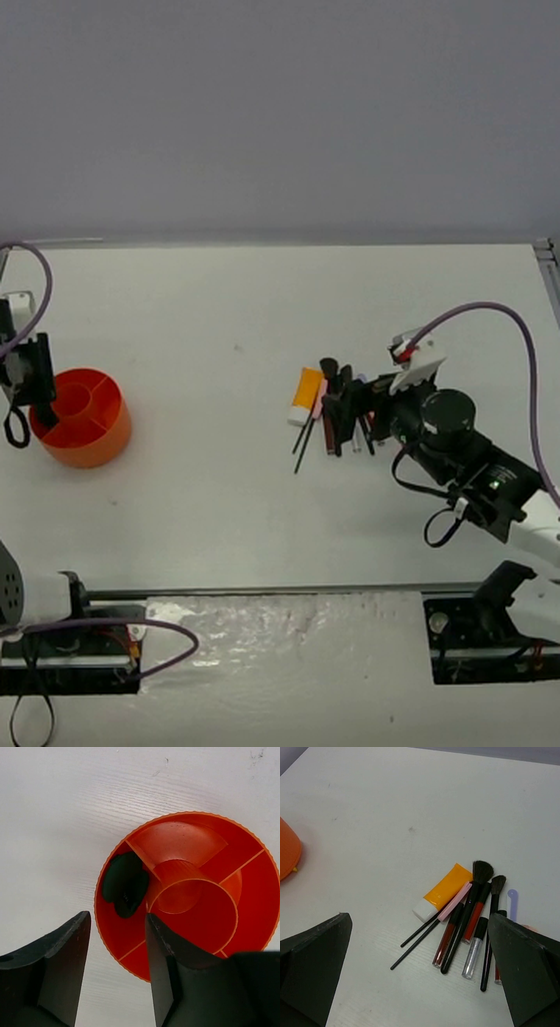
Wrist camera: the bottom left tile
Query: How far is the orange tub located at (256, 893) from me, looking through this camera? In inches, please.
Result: It's about 8.0 in away.
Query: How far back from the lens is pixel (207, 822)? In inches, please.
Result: It's roughly 7.7 in from the lens.
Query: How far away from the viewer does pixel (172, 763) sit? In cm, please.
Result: About 24.3 cm from the camera.
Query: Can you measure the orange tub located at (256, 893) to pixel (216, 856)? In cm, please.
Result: ~5.1 cm
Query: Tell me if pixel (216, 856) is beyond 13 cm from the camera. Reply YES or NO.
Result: YES.
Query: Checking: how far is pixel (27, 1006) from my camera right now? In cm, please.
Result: The camera is 6.1 cm from pixel (27, 1006).
